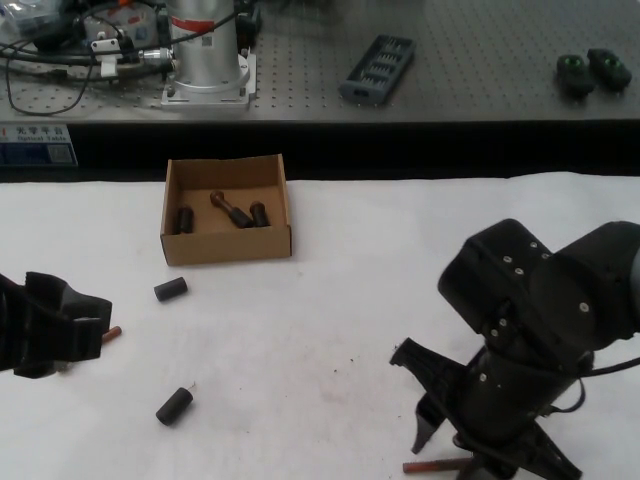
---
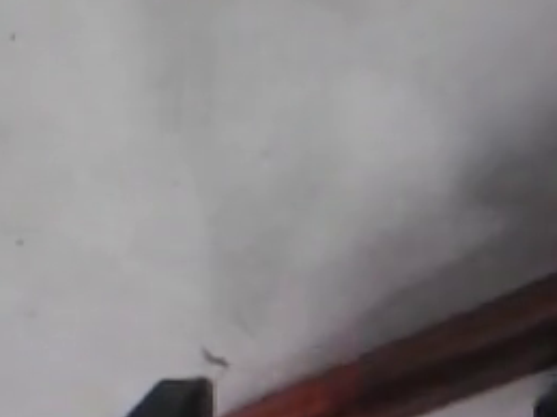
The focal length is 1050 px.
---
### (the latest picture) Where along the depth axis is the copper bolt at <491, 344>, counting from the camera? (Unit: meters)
~0.122 m

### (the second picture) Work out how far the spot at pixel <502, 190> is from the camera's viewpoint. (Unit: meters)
~0.118 m

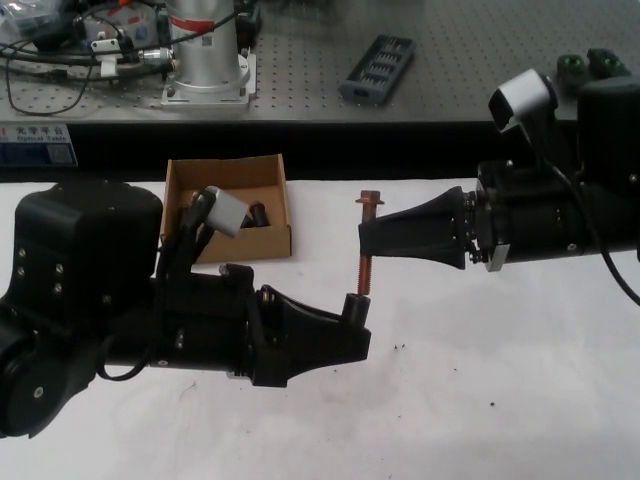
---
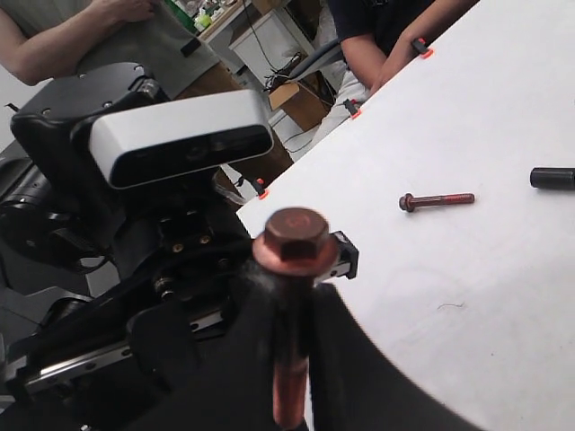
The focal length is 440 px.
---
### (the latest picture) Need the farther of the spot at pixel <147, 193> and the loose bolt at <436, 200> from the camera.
The loose bolt at <436, 200>

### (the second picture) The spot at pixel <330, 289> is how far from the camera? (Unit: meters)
~0.132 m

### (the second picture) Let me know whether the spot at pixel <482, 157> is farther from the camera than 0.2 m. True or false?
False

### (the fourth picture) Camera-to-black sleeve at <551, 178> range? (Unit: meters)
~0.343 m

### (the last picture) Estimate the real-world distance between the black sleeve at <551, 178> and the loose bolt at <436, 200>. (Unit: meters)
~0.096 m

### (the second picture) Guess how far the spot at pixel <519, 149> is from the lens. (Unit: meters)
~0.115 m

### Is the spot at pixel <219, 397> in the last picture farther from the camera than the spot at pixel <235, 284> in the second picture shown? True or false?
False

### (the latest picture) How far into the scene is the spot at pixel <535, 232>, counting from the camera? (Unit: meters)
~0.336 m

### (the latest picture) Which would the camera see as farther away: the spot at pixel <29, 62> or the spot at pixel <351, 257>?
The spot at pixel <29, 62>

